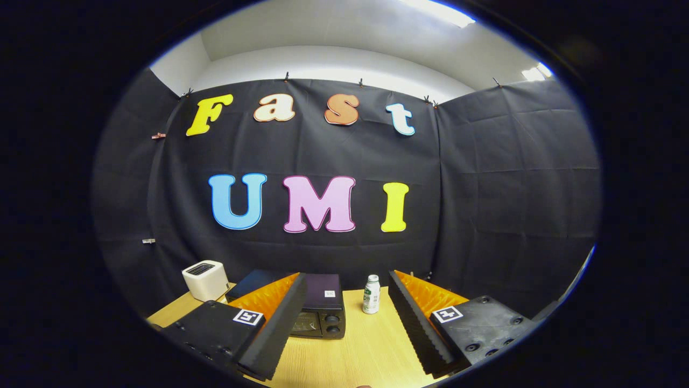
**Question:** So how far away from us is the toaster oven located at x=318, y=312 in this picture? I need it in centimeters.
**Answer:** Approx. 35.9 cm.

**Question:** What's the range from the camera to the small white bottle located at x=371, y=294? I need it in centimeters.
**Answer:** Approx. 55.0 cm.

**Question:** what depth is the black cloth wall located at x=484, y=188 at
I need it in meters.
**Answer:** Approx. 0.840 m.

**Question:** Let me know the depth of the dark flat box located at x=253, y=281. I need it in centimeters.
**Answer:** Approx. 49.3 cm.

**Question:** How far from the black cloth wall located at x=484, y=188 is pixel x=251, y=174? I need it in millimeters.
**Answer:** Approx. 1346 mm.

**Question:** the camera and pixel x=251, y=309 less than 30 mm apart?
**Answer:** No.

